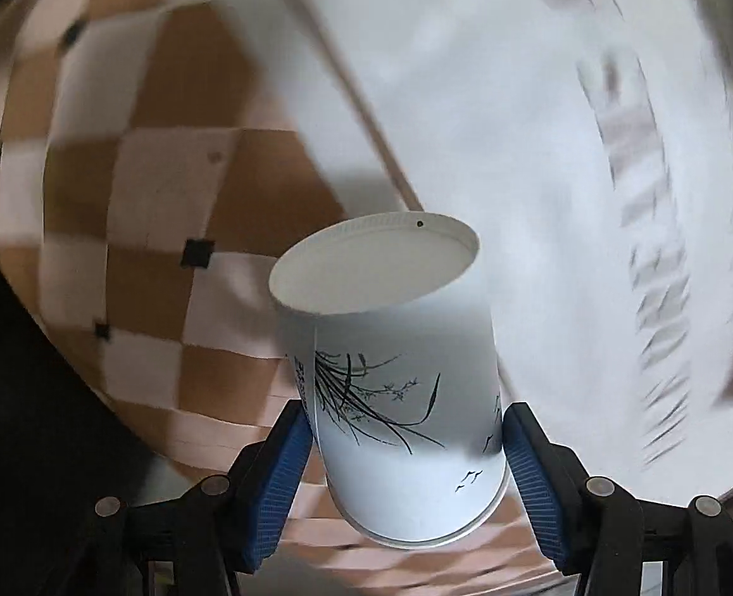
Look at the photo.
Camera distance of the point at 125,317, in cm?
15.4
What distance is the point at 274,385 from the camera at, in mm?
168
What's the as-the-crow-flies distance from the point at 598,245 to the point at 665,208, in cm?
3.3
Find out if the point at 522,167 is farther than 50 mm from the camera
yes
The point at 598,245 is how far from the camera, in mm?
123
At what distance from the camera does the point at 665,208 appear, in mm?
112
